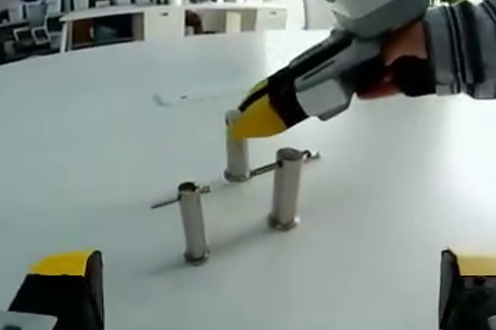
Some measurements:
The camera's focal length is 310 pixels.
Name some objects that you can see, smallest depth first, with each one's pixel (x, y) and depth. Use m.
1. metal cylinder: [196, 251]; 0.189 m
2. metal cylinder: [289, 161]; 0.205 m
3. metal cylinder: [237, 170]; 0.280 m
4. white cabinet: [157, 22]; 2.578 m

